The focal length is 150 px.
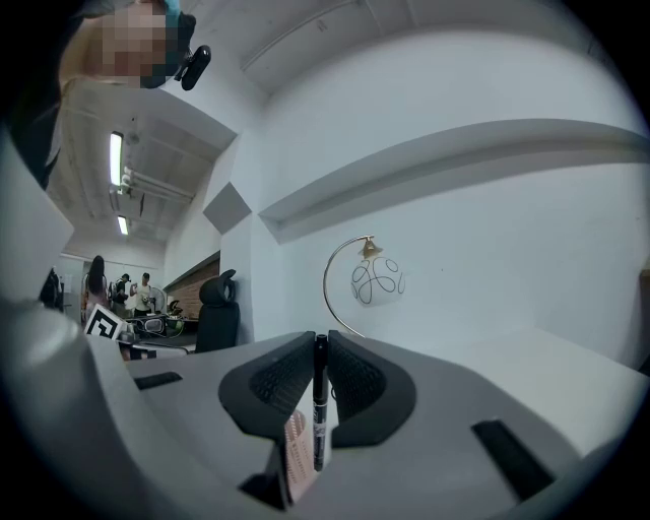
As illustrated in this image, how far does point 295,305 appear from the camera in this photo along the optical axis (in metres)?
0.778

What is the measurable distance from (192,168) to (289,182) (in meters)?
2.785

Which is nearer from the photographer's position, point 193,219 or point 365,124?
point 365,124

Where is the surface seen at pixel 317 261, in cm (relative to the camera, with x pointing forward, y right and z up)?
(74.8, -3.3, -2.5)

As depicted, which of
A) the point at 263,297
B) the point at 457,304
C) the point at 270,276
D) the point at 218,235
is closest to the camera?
the point at 457,304

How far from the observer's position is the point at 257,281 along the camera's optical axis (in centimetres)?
72.0

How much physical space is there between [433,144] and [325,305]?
808 millimetres

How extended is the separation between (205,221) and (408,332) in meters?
2.061

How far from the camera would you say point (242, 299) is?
0.710 metres

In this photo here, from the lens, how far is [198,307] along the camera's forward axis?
161.0 cm

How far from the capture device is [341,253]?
27.06 inches

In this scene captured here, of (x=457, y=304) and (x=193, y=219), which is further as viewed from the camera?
(x=193, y=219)

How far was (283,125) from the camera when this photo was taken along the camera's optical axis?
0.860 m

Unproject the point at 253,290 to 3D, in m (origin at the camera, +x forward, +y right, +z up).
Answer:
(0.688, -0.339, -0.166)

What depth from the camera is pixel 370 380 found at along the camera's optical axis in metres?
0.062

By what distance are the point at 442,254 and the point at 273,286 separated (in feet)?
2.588

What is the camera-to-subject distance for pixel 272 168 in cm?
80.6

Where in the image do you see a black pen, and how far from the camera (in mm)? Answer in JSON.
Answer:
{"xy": [320, 398], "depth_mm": 98}
